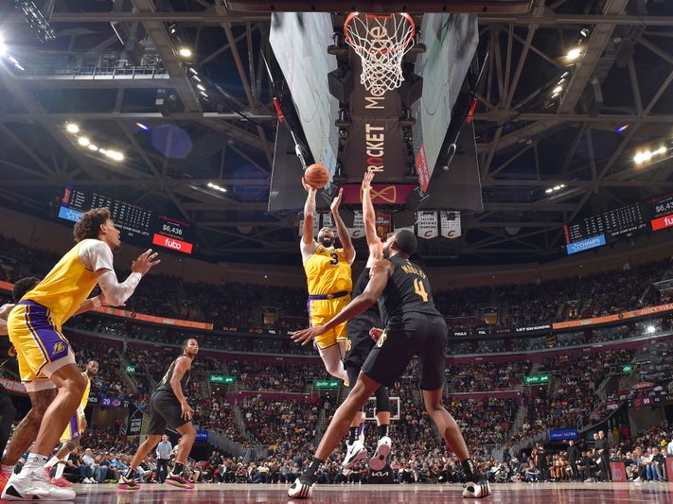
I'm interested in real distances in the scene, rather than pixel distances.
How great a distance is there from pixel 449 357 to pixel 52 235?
26.4m

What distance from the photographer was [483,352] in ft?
121

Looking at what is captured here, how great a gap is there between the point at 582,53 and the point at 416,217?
21.8 ft

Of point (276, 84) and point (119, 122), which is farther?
point (119, 122)

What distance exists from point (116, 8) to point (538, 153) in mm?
19342

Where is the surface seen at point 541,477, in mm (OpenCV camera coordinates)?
(8259, 9058, 21528)

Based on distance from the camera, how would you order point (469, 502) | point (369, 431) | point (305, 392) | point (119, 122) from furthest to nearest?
point (305, 392) > point (369, 431) > point (119, 122) > point (469, 502)

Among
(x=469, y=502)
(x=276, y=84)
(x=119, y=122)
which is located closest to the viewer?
(x=469, y=502)

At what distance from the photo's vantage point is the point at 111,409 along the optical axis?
2994cm

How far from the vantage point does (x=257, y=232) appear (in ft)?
109

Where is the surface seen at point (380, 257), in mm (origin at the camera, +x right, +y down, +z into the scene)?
(414, 53, 4998)

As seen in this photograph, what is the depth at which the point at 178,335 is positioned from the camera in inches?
1405

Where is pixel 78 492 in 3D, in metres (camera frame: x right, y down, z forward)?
(-2.95, 2.75, 6.15)

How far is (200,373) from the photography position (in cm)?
3302

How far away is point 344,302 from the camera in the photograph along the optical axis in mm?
6804

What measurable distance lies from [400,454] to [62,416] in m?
23.1

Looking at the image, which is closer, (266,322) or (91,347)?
(91,347)

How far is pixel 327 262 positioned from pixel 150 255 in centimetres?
265

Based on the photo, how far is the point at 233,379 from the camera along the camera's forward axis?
33.9m

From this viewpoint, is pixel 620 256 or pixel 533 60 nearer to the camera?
pixel 533 60

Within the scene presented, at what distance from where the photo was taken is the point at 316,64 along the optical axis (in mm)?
12409

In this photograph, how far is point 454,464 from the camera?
2171cm

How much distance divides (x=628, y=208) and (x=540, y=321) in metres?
12.9
